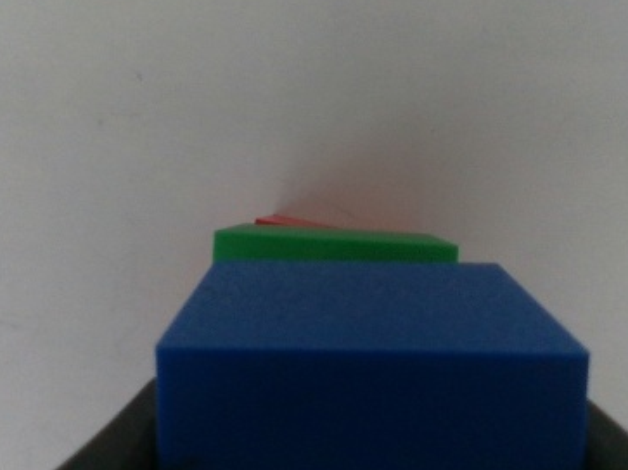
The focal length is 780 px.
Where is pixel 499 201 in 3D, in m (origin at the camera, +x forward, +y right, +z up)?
(0.253, 0.060, 0.011)

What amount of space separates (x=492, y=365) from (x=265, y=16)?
17.5 cm

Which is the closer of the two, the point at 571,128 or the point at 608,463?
the point at 608,463

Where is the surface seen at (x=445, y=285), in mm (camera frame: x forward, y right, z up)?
(141, 24, -9)

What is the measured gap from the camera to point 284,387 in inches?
3.94

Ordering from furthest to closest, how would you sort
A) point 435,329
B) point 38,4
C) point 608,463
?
point 38,4 → point 435,329 → point 608,463

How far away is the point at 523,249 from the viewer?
0.833 feet

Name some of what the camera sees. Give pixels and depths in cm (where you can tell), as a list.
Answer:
- red cube (294,222): 24.3 cm
- green cube (333,246)
- blue cube (365,389): 10.1 cm

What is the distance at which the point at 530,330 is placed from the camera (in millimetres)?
116

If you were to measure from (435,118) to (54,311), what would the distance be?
13.8 cm

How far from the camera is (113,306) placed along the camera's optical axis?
0.254 metres

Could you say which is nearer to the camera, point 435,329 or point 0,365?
point 435,329

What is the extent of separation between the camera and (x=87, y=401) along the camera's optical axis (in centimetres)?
25.4

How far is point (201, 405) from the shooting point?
10.0cm

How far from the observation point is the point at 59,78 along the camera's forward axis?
0.815 feet

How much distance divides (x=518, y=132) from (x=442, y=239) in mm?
43

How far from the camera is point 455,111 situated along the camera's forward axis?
25.2cm
